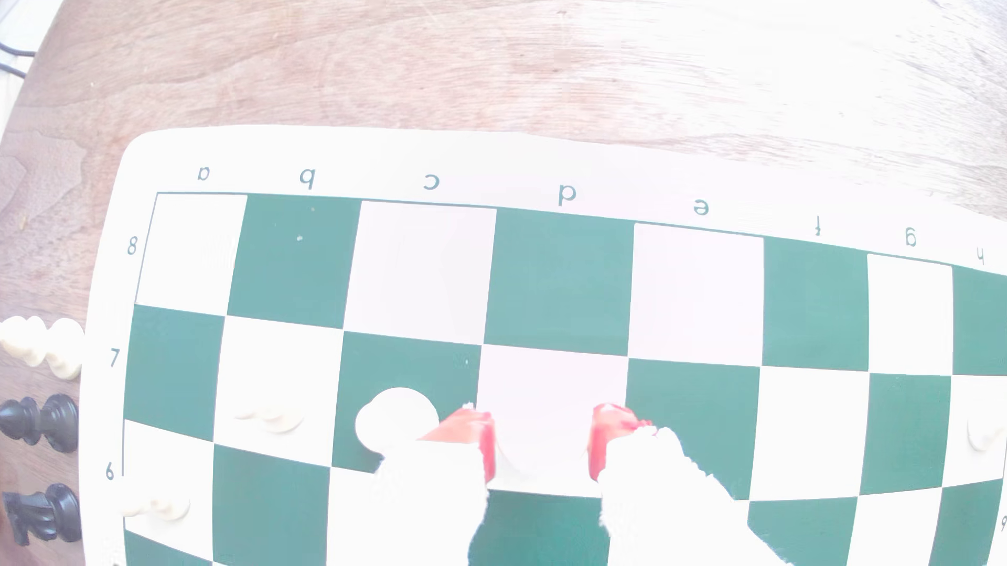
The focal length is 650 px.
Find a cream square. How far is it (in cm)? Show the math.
Location: (417, 295)
Edges: (353, 263), (489, 277)
Size in pixels = sqrt((489 - 353)**2 + (277 - 263)**2) = 137 px
True size ~ 3.7 cm
Distance = focal length * true size / size in pixels = 650 * 3.7 / 137 = 17.6 cm
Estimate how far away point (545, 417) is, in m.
0.163
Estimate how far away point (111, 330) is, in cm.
16.5
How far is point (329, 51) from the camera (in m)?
0.185
